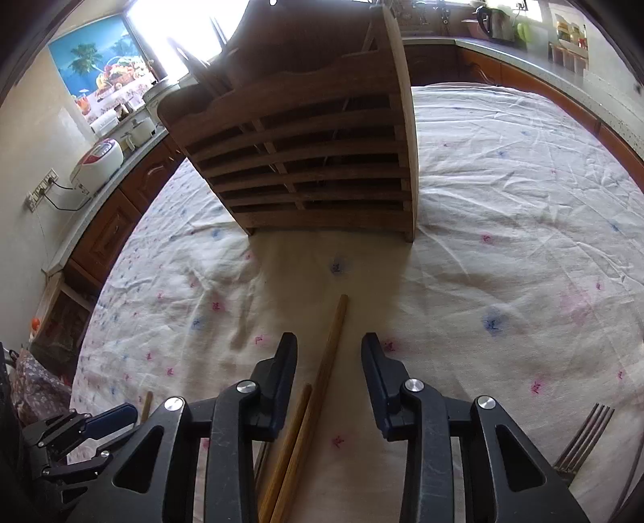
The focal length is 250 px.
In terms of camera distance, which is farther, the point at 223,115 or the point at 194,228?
the point at 194,228

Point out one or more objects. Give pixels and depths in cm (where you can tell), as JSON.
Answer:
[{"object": "metal fork", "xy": [584, 439]}, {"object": "rice cooker", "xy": [99, 161]}, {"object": "wooden utensil holder", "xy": [314, 169], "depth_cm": 13.0}]

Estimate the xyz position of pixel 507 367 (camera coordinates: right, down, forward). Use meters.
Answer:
(0.091, 0.046, 0.094)

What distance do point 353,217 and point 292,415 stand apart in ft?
0.403

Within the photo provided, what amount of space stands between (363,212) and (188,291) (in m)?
0.158

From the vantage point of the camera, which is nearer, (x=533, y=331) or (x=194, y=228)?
(x=533, y=331)

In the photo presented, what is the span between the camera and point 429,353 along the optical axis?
11.3 centimetres

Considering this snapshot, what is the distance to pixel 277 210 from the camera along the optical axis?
6.70 inches

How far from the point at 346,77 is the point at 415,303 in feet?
0.385

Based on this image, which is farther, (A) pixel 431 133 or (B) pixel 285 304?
(A) pixel 431 133

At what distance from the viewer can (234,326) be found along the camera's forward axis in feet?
0.513

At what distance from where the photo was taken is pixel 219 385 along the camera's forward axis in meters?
0.135

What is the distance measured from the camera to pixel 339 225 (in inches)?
6.57

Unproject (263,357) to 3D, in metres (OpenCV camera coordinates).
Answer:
(-0.038, 0.048, 0.138)

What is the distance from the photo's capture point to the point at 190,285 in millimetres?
194

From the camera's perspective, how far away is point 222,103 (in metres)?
0.099

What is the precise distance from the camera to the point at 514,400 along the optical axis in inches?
3.30

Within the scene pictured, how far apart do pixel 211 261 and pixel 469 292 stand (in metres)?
0.199
